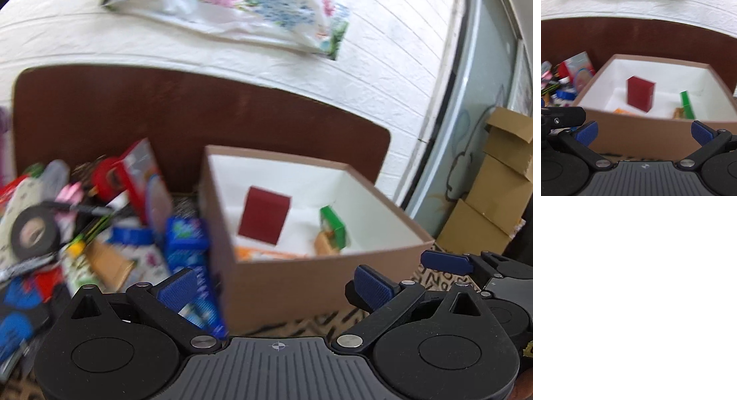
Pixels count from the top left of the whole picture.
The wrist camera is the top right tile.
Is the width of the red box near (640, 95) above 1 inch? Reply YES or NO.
YES

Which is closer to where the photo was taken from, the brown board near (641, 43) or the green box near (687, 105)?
the green box

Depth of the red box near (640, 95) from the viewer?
approximately 14.7 inches

